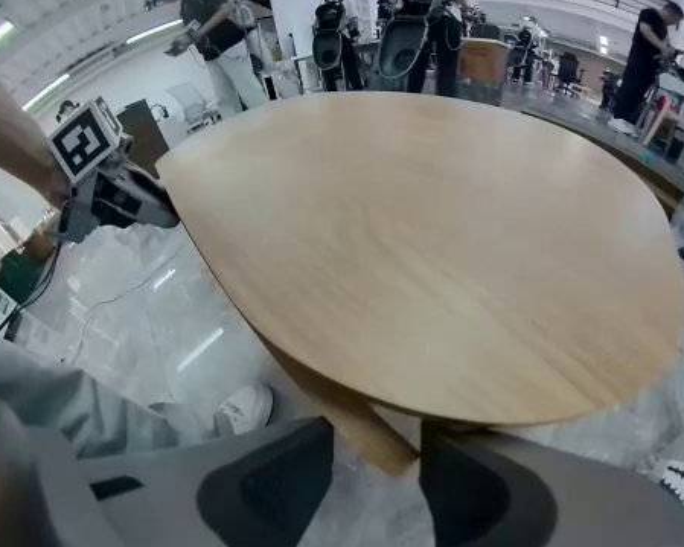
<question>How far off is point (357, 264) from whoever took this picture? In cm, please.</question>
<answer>Looks like 9.7 cm.</answer>
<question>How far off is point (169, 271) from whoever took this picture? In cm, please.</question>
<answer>Looks like 95.2 cm.</answer>
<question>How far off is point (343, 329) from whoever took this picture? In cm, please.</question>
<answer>Looks like 7.9 cm.</answer>
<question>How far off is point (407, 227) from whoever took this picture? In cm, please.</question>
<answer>Looks like 10.5 cm.</answer>
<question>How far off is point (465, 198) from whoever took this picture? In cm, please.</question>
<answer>Looks like 11.2 cm.</answer>
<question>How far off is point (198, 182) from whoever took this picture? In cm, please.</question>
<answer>Looks like 23.8 cm.</answer>
